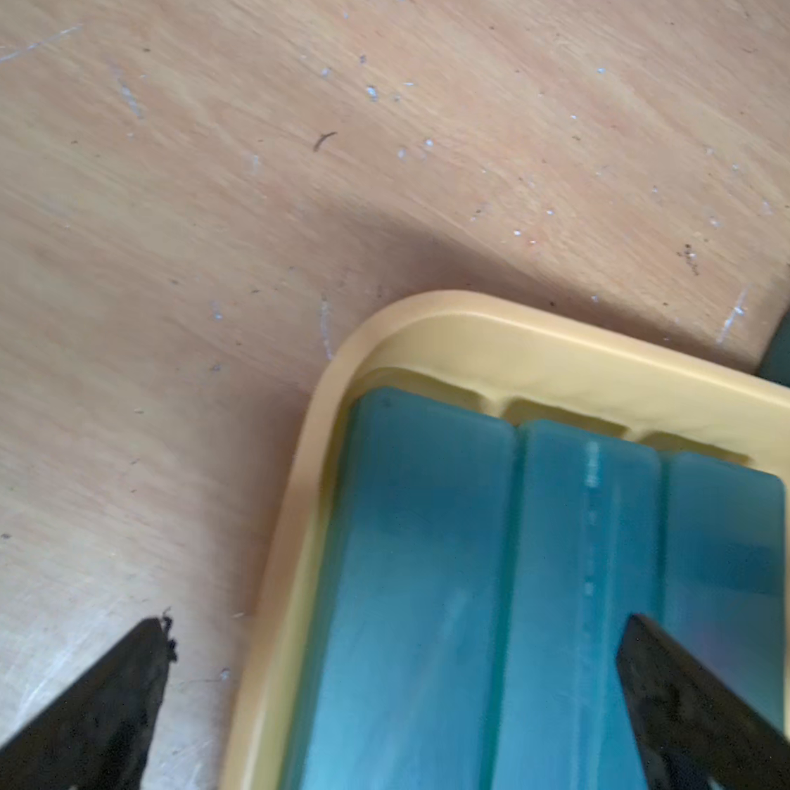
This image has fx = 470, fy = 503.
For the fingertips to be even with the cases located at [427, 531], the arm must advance 6.3 cm.
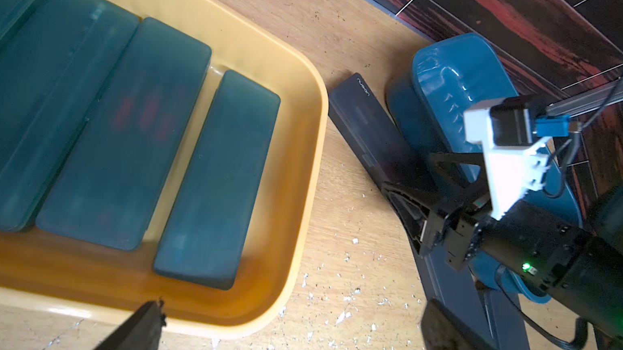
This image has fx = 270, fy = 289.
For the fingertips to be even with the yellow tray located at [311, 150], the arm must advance 17.5 cm.
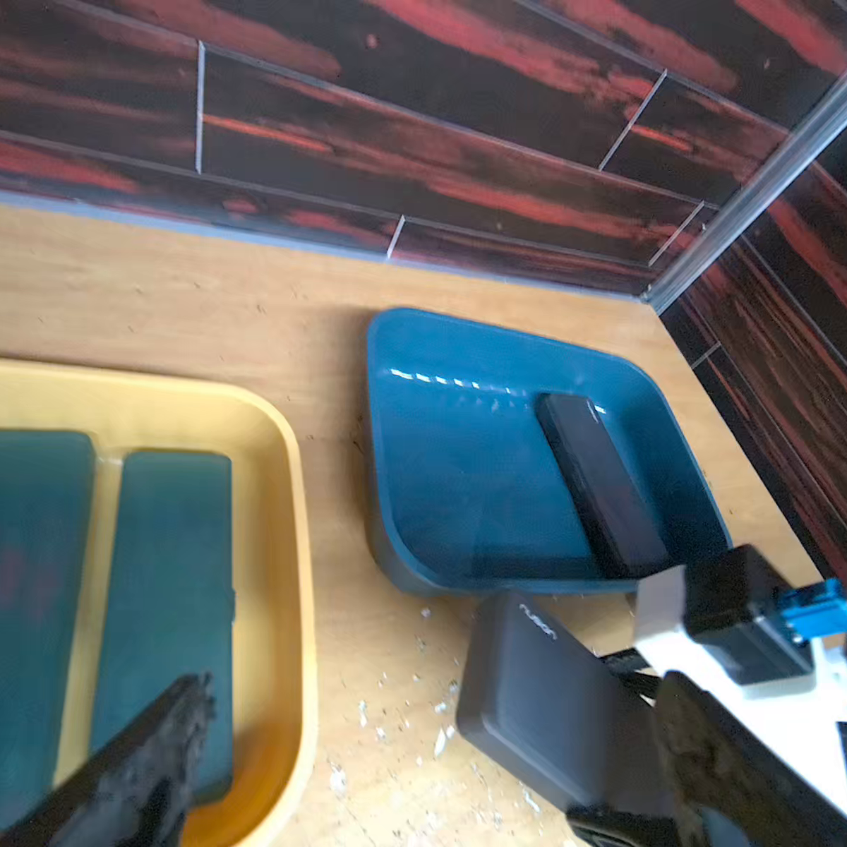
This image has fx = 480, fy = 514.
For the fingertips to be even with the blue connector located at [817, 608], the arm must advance 4.5 cm.
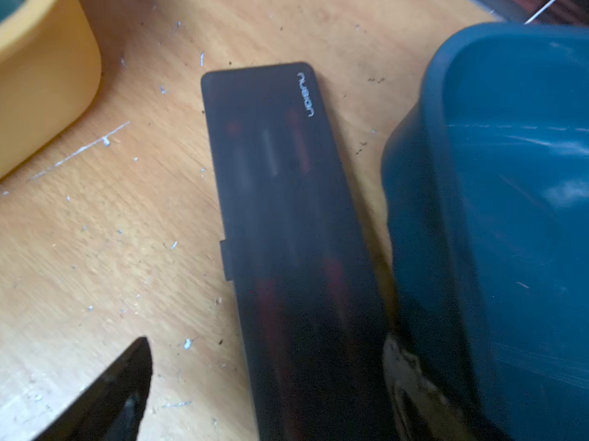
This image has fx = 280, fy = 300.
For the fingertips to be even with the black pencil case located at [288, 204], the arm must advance 6.5 cm.
